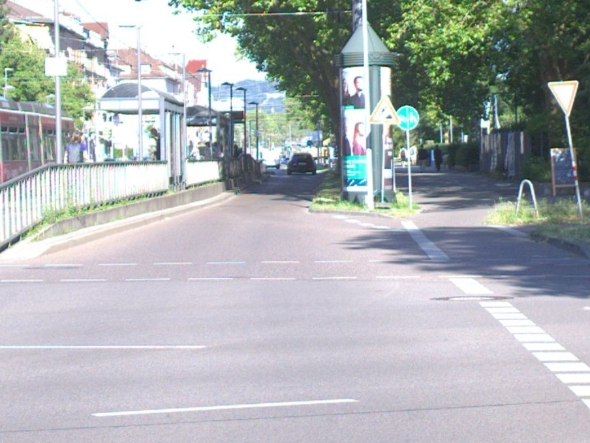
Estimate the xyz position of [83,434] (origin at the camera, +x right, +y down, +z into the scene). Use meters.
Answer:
(-1.02, 1.02, 10.85)

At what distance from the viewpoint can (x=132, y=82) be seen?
63492 mm

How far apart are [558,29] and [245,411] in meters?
60.3

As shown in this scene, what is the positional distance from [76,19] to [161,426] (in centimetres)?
2992

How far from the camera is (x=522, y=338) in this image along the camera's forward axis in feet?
51.8

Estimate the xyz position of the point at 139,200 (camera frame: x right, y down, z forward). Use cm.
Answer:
(-335, -44, 4815)

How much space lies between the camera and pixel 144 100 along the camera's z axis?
63.3 m

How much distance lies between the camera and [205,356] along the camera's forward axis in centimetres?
1467

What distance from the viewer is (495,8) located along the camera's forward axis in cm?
6779

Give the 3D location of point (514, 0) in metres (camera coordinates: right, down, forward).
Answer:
(6.48, -6.46, 65.77)

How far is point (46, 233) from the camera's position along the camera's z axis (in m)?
34.0

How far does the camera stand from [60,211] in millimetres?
36117

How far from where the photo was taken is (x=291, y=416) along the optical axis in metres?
11.5

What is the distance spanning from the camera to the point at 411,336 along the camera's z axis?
1615 cm

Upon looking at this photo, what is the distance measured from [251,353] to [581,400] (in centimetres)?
339

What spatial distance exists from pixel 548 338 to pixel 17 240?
16.7 metres
